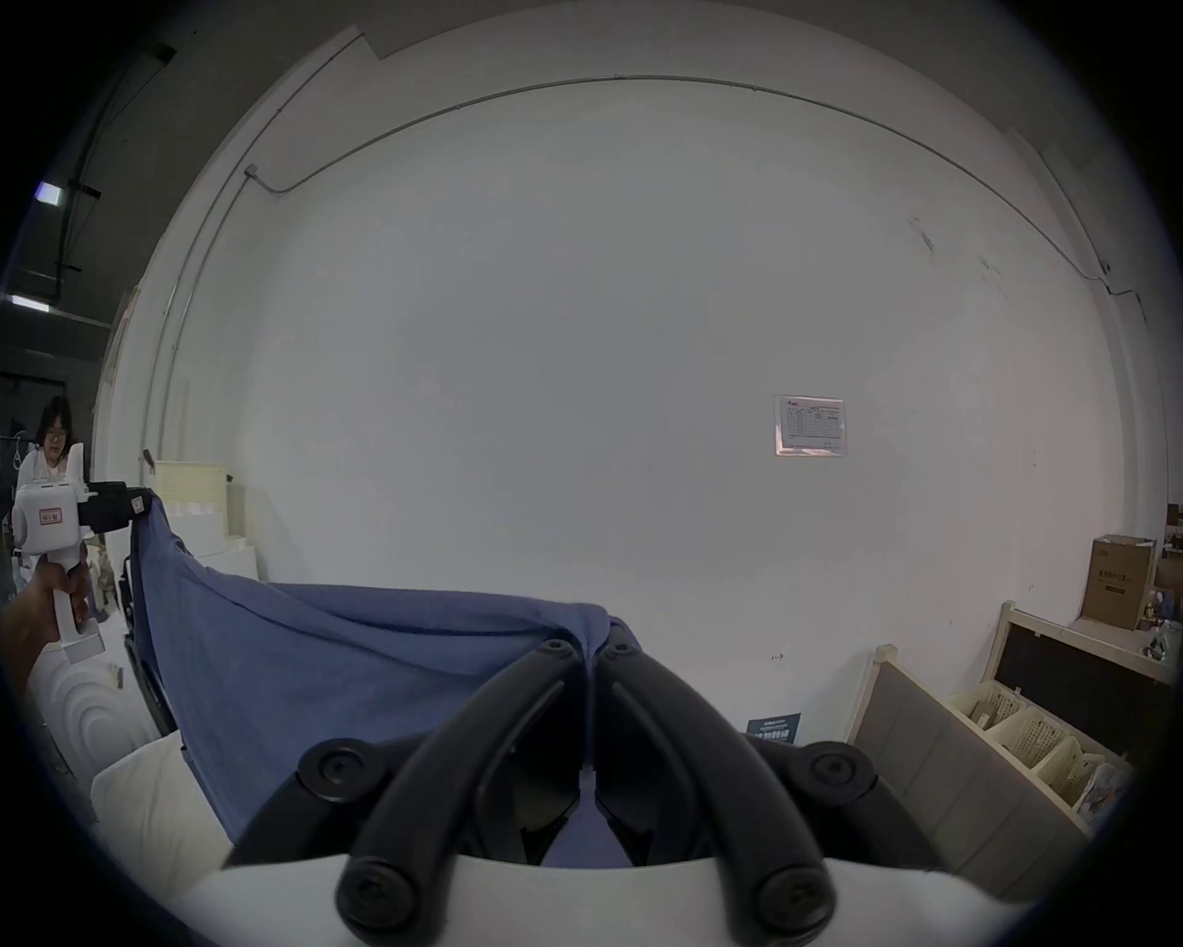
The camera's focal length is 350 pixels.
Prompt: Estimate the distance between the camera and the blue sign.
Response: around 78.6 centimetres

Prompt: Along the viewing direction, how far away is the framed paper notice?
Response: around 82.4 centimetres

